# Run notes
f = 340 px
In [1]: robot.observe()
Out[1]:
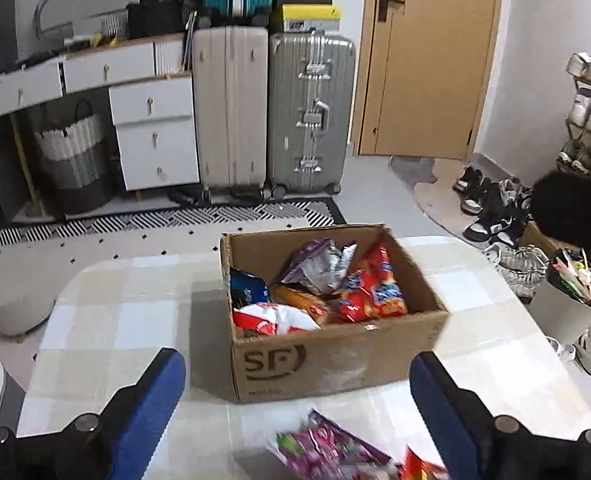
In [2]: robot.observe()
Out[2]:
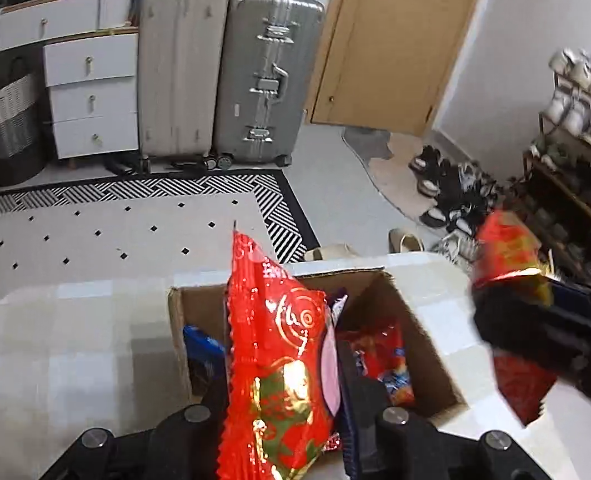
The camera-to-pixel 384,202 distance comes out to 1.74 metres.
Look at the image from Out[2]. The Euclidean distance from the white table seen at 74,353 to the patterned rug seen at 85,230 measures 1.01 metres.
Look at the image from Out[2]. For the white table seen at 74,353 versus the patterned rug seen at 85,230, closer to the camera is the white table.
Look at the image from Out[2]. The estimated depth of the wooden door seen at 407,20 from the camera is 1.98 metres.
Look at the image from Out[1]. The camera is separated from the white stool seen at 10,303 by 1.06 metres.
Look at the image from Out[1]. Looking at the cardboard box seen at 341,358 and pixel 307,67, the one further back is pixel 307,67.
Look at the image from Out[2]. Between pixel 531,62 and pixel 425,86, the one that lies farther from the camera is pixel 425,86.
